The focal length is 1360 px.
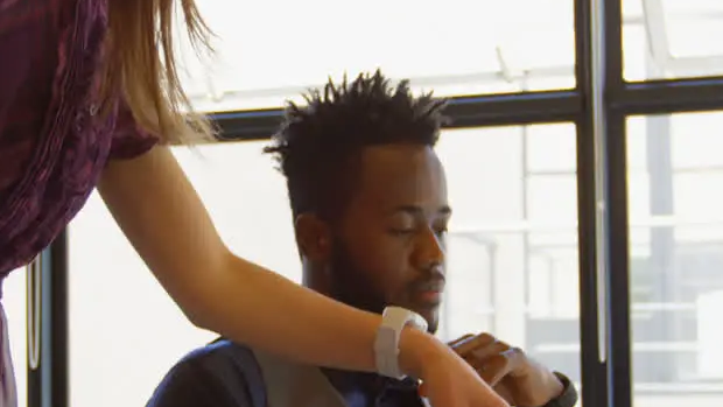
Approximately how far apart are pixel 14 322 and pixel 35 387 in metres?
0.18

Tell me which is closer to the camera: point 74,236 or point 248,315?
point 248,315

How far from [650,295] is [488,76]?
613 millimetres

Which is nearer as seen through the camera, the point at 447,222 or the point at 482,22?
the point at 447,222

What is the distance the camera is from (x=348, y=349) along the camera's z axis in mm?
1194

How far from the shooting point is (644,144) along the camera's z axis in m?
3.00

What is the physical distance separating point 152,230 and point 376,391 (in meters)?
0.65

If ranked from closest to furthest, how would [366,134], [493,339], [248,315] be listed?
[248,315] → [493,339] → [366,134]

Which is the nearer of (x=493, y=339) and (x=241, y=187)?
(x=493, y=339)

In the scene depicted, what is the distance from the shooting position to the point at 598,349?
9.58ft

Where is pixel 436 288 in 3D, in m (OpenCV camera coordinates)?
(0.10, 0.12, 1.87)

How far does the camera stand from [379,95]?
2.09 meters

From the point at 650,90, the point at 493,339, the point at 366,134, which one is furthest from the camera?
the point at 650,90

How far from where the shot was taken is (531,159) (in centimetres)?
306

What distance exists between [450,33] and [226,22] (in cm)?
58

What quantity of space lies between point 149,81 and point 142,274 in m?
2.33

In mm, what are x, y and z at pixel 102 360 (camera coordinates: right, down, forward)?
(-637, 386, 3318)

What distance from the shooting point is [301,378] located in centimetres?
169

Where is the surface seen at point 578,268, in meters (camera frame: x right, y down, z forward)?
(0.48, 0.14, 2.98)

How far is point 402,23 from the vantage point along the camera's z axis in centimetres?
325

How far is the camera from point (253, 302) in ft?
3.98

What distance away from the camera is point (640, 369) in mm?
2975

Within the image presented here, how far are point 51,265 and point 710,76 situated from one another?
1.60 m
